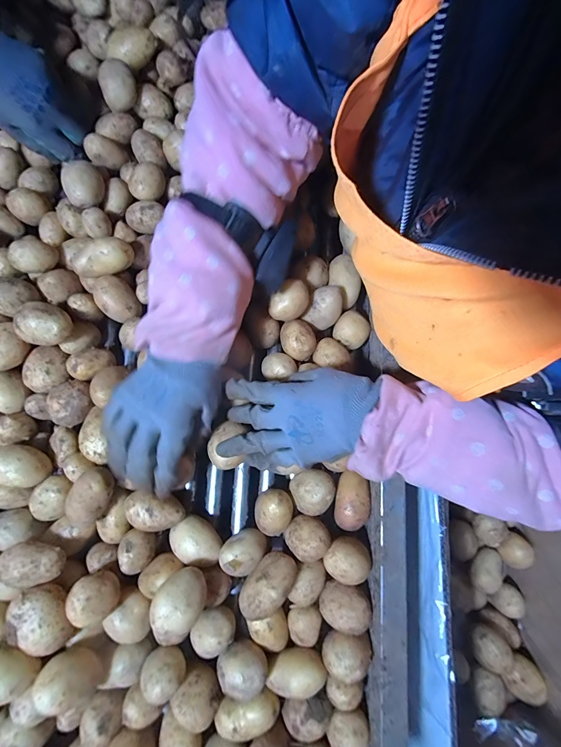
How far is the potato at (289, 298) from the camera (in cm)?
36.3
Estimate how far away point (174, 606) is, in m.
0.294
